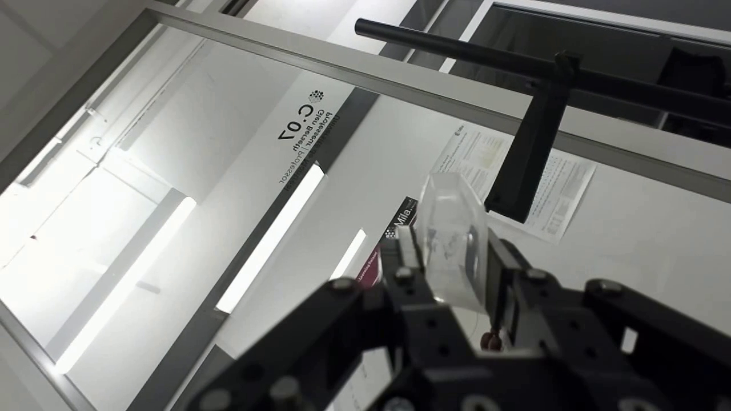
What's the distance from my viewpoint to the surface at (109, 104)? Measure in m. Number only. 1.57
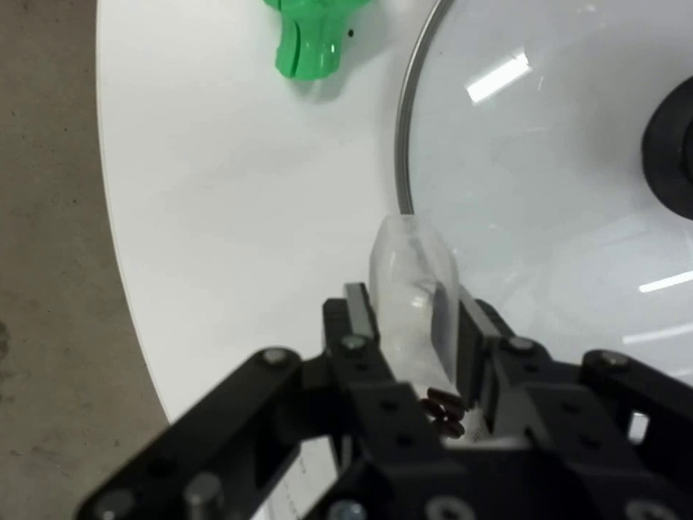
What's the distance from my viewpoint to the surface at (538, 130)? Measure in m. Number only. 0.25
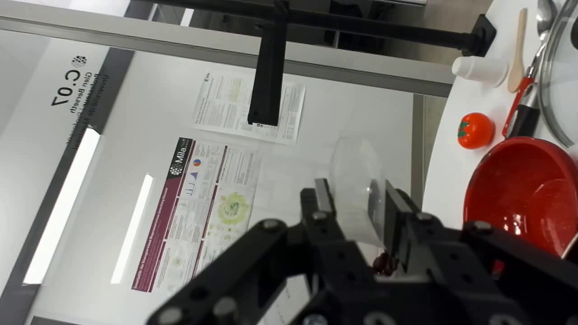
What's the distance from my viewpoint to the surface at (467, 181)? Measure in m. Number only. 0.60
